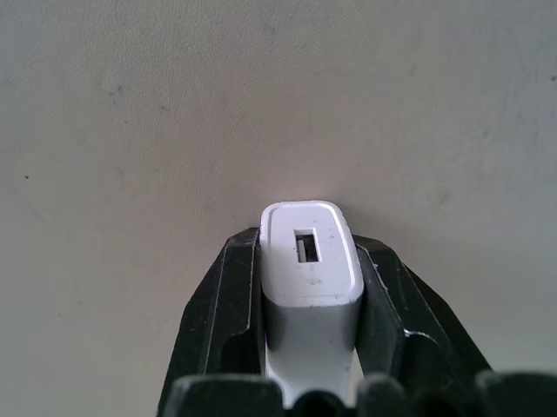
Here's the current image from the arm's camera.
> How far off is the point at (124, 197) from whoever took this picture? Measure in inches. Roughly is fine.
4in
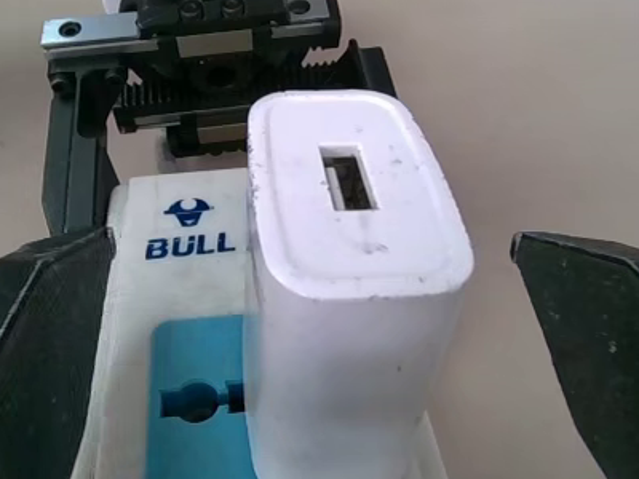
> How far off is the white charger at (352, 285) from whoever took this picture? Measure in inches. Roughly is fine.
3in
